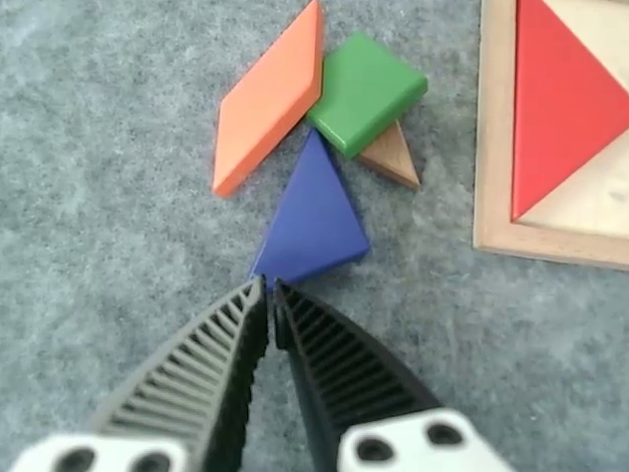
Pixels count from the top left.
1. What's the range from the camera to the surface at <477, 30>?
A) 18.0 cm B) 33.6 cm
A
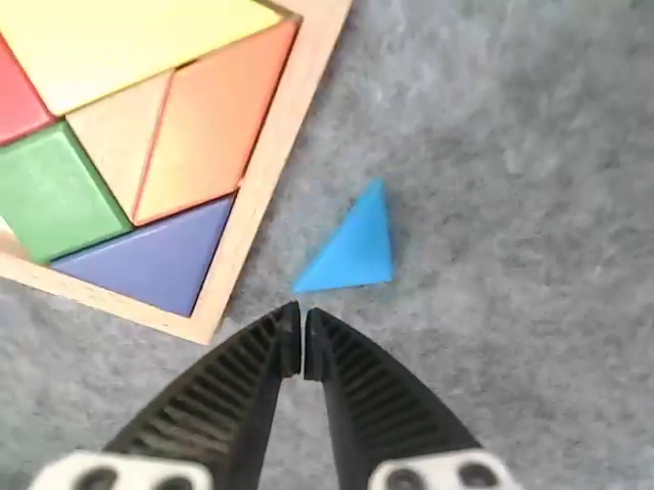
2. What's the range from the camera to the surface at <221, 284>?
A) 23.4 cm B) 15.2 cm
B
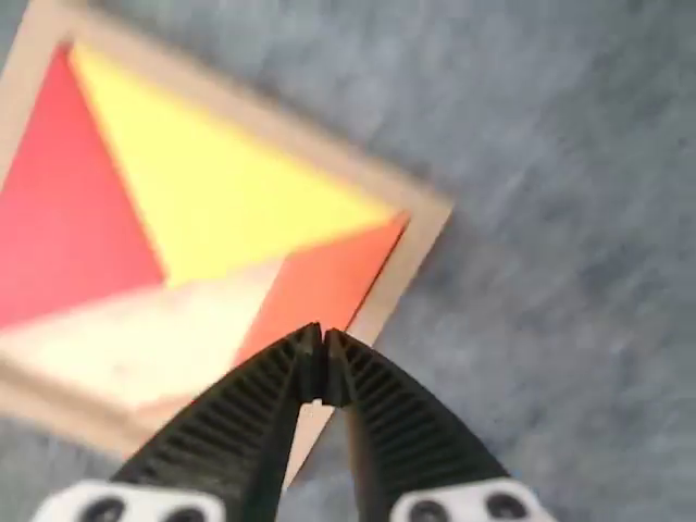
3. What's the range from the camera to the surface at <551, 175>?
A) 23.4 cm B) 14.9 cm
B
